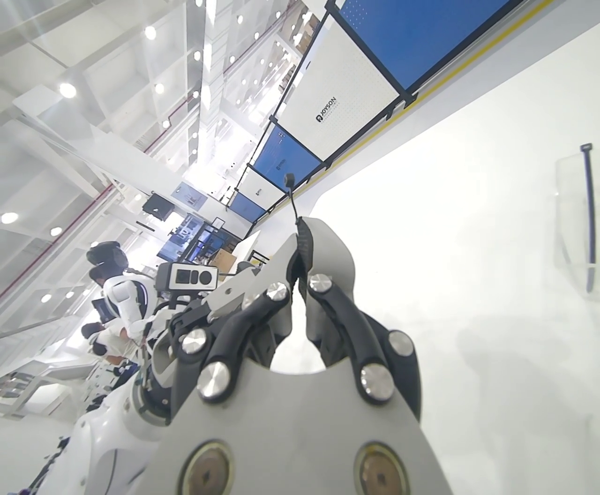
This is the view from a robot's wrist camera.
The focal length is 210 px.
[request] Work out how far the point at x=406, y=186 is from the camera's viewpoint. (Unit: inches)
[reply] 14.7 inches
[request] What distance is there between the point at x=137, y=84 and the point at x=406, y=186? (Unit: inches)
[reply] 209.0 inches
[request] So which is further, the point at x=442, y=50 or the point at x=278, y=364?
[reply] the point at x=442, y=50
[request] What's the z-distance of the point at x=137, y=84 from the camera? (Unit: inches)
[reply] 144.8 inches
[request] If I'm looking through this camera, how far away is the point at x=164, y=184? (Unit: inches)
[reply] 154.0 inches
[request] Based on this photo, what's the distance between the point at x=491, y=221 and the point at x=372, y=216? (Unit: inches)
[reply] 8.0 inches
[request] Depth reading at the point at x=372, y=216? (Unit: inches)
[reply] 16.0 inches
